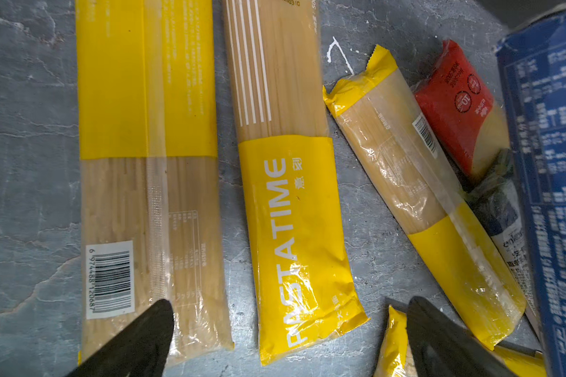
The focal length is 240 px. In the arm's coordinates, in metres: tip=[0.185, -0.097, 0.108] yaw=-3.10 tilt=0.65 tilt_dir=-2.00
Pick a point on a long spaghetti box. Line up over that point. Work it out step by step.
Long spaghetti box: at (565, 60)
Where the gripper would land: (246, 260)
Gap right in the picture: about 0.105 m
Gap up in the picture: about 0.096 m
Picture right, in the arm's axes = (cos(yaw), sin(yaw)) = (cos(-3.10), sin(-3.10)) = (-0.999, -0.042)
Picture up, in the arm's axes = (-sin(yaw), cos(yaw)) = (0.042, -0.999)
Move = gap right * picture right + gap up * picture up = 0.105 * (-0.999, -0.042) + 0.096 * (0.042, -0.999) = (-0.101, -0.100) m
Goal = tip + move = (0.185, -0.097) + (-0.101, -0.100) = (0.084, -0.197) m
Length of the move = sqrt((-0.101)^2 + (-0.100)^2) = 0.142 m
Lined up to begin with (within 0.02 m)? 0.142 >= 0.02, so no
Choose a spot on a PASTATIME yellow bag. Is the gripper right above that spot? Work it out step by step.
PASTATIME yellow bag: at (308, 304)
Where the gripper would land: (246, 260)
Gap right in the picture: about 0.042 m
Gap up in the picture: about -0.027 m
Picture right, in the arm's axes = (cos(yaw), sin(yaw)) = (cos(-3.10), sin(-3.10)) = (-0.999, -0.042)
Picture up, in the arm's axes = (-sin(yaw), cos(yaw)) = (0.042, -0.999)
Move = gap right * picture right + gap up * picture up = 0.042 * (-0.999, -0.042) + (-0.027) * (0.042, -0.999) = (-0.043, 0.025) m
Goal = tip + move = (0.185, -0.097) + (-0.043, 0.025) = (0.142, -0.072) m
Length of the move = sqrt((-0.043)^2 + 0.025^2) = 0.050 m
Lined up (within 0.02 m)? 0.050 >= 0.02, so no
